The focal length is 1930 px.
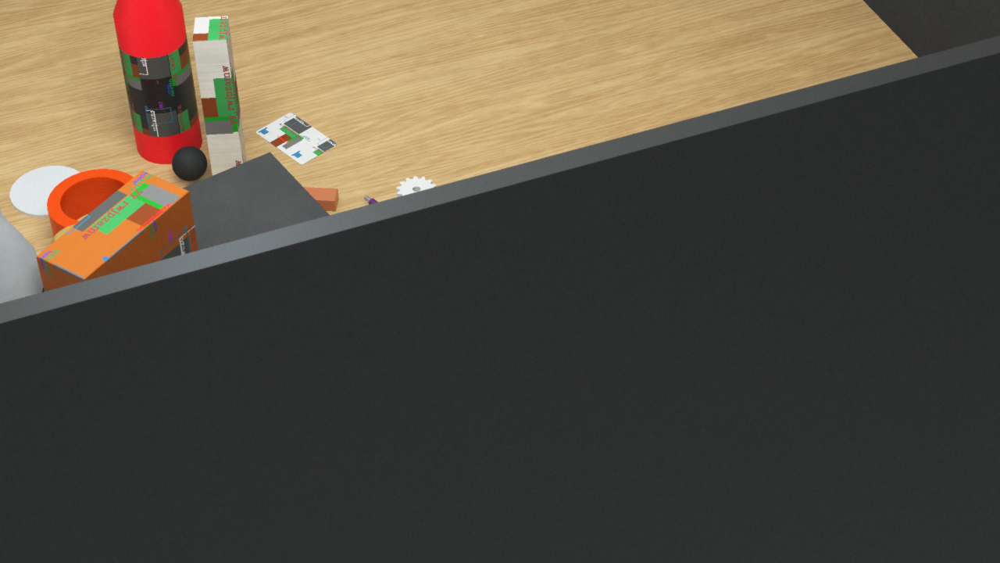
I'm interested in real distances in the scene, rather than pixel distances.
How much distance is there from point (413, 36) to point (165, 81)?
0.377m

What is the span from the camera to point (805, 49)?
7.780 ft

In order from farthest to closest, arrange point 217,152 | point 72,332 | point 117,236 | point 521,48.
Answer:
point 521,48, point 217,152, point 117,236, point 72,332

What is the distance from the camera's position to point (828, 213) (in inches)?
62.55

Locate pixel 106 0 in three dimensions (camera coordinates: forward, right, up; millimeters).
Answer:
(2470, -503, 359)

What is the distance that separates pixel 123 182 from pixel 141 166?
0.100 metres

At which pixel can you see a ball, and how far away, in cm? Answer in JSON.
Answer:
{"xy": [189, 163], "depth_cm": 217.2}

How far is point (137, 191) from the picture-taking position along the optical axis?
1857mm

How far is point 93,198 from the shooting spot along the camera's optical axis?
7.055 feet

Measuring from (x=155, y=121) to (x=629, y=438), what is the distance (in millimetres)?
779

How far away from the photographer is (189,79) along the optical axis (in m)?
2.176

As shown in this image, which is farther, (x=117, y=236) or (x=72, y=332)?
(x=117, y=236)

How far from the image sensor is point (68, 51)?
238.8 centimetres

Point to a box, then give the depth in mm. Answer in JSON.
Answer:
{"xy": [219, 92], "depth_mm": 2109}

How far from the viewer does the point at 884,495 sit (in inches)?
74.30

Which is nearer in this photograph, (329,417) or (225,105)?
(329,417)

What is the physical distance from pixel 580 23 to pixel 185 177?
0.555 meters

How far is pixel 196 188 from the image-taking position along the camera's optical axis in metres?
2.052

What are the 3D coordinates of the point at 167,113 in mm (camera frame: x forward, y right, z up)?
(2176, -375, 189)
